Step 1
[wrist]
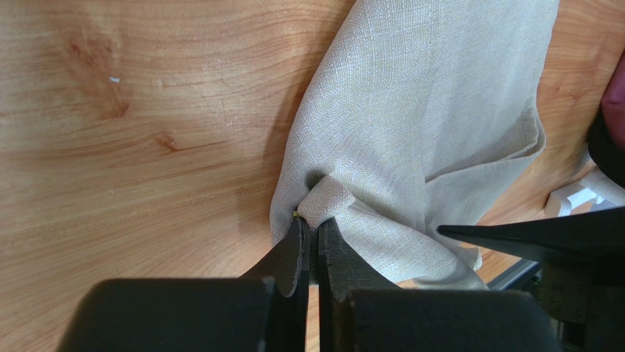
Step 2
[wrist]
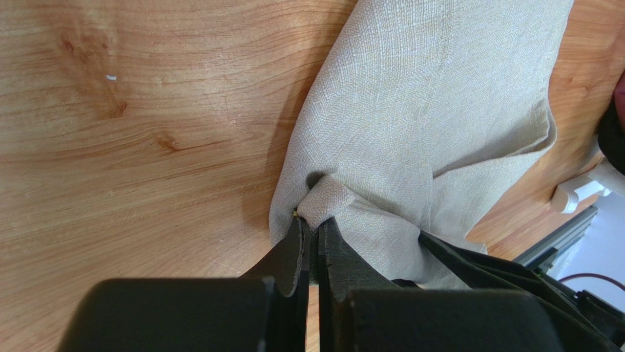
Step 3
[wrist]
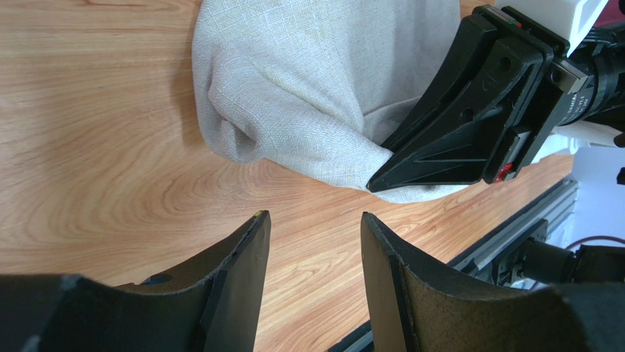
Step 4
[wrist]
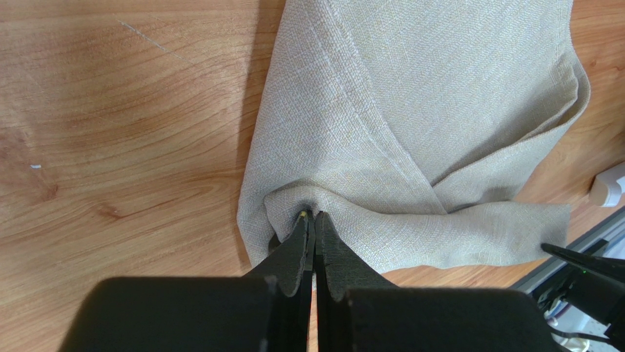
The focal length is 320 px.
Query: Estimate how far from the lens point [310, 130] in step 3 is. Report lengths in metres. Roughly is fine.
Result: 0.17 m
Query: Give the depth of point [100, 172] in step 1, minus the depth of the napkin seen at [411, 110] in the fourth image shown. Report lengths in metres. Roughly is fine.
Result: -0.06 m
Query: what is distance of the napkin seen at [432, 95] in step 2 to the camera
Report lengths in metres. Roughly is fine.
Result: 0.18 m
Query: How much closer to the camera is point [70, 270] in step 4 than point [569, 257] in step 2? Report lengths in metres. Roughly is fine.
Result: 0.60 m
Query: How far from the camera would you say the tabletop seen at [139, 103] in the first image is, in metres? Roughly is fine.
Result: 0.11 m
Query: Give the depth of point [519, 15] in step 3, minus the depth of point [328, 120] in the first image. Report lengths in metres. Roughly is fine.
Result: 0.03 m
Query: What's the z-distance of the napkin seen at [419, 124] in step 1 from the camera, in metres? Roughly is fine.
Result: 0.19 m
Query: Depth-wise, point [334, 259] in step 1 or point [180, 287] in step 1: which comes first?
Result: Point [180, 287] in step 1
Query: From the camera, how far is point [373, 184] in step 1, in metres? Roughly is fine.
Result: 0.18 m
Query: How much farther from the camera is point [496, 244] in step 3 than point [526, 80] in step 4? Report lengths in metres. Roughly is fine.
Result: 0.24 m
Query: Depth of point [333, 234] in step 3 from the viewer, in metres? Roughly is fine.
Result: 0.24 m
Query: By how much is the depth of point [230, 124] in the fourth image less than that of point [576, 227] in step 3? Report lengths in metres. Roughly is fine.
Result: 0.59 m
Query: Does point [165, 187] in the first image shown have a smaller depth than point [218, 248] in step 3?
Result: No
